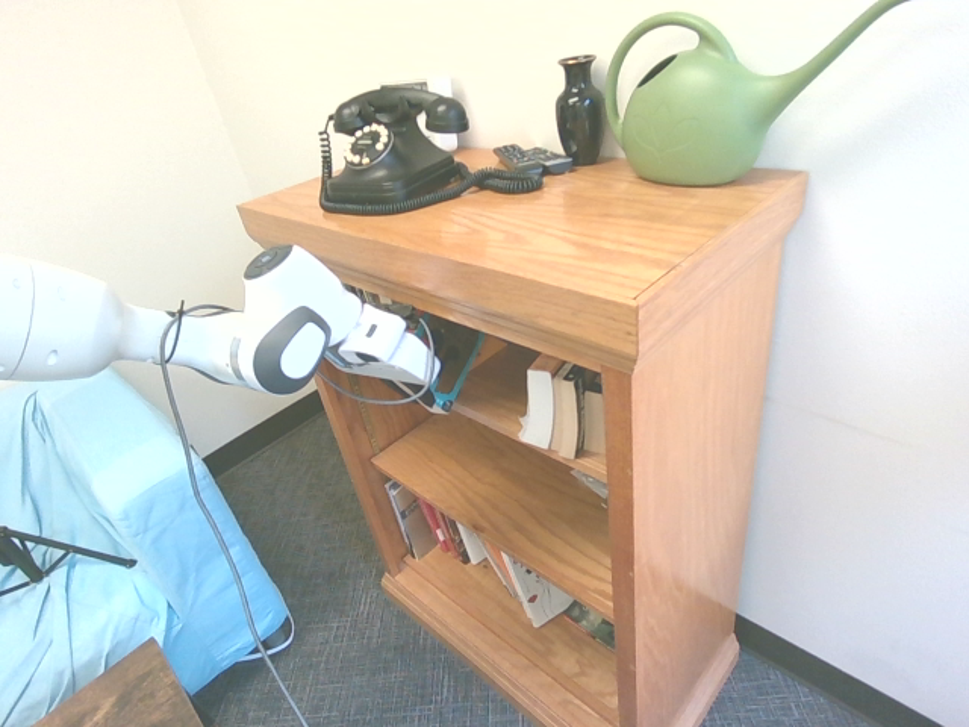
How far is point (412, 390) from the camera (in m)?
0.882
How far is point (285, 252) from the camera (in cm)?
68.9
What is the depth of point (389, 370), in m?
0.822
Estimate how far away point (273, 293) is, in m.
0.679
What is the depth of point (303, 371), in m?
0.695
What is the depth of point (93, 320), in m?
0.521
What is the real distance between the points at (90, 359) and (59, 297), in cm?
6.1
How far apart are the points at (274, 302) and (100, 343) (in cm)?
18.9
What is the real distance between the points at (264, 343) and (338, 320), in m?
0.106
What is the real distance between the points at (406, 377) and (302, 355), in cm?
17.0
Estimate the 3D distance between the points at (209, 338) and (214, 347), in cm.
1.6
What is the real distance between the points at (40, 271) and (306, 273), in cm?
26.0
